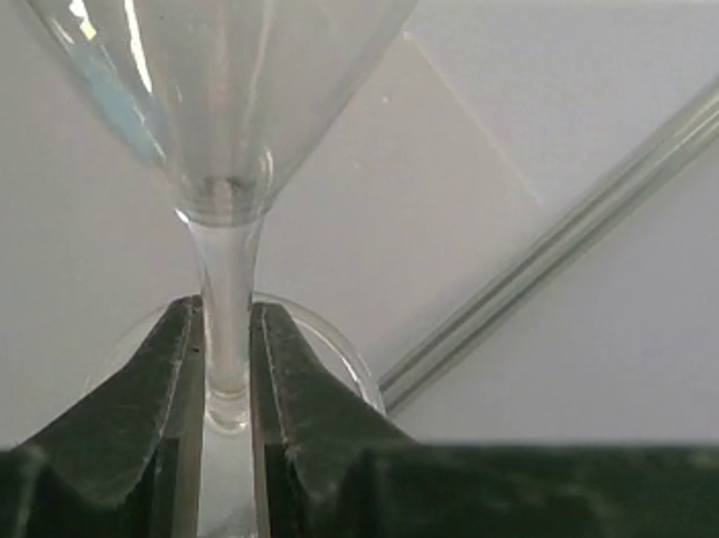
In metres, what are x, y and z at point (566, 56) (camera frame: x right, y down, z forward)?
(0.191, -0.200, 0.776)

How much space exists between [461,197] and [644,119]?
0.21 m

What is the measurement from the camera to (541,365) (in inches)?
32.70

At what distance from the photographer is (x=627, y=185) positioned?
865 mm

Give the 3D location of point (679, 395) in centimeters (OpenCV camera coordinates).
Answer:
(26.9, 10.7, 74.1)

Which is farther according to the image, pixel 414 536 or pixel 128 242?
pixel 128 242

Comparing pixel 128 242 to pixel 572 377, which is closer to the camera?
pixel 128 242

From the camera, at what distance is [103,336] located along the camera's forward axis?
2.424ft

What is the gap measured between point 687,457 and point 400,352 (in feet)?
2.85

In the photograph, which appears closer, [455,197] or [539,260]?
[455,197]

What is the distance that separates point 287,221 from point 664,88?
0.41 meters

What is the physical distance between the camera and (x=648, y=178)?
86.5cm

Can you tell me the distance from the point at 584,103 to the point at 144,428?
0.79 metres

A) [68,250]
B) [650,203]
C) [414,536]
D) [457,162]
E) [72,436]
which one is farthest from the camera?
[650,203]

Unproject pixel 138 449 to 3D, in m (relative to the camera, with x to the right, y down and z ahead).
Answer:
(-0.022, 0.018, 0.078)

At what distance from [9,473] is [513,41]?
757 millimetres

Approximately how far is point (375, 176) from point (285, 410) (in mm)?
679

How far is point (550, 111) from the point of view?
31.61 inches

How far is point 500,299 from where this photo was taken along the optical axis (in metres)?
0.88

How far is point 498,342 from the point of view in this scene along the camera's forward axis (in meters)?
0.87

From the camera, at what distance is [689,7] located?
801mm

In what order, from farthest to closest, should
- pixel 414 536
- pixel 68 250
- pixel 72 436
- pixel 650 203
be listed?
pixel 650 203, pixel 68 250, pixel 72 436, pixel 414 536

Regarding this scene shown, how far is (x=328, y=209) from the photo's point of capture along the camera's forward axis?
76.2cm
